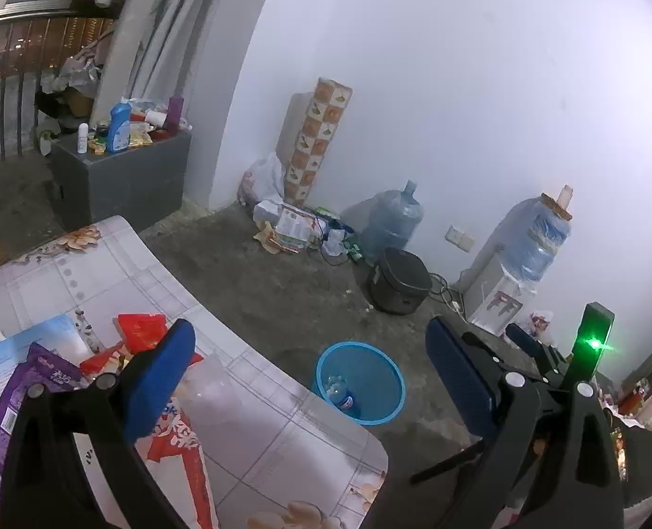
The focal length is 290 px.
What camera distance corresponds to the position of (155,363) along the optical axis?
7.7cm

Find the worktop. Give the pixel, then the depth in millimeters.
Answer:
[282,441], 280 millimeters

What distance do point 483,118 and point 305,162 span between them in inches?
39.84

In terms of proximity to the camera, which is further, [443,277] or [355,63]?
[443,277]

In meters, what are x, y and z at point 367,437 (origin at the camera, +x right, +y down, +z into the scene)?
(0.056, 0.226, 0.327)

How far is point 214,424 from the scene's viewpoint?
26.6 centimetres

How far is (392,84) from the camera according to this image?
130.0cm

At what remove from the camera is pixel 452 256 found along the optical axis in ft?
5.308

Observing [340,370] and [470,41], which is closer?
[340,370]

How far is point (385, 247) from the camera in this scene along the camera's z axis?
1.477 meters

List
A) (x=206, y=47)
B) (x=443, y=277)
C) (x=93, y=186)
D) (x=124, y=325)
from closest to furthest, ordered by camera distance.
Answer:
(x=124, y=325)
(x=93, y=186)
(x=206, y=47)
(x=443, y=277)

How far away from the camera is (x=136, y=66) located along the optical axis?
2.798ft

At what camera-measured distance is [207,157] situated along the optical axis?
123.7 centimetres

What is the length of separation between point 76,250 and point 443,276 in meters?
1.764

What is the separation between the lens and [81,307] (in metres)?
0.283

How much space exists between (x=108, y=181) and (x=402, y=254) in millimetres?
1285

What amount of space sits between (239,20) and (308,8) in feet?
1.343

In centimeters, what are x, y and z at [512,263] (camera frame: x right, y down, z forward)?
(98.6, 1.3, 130.0)
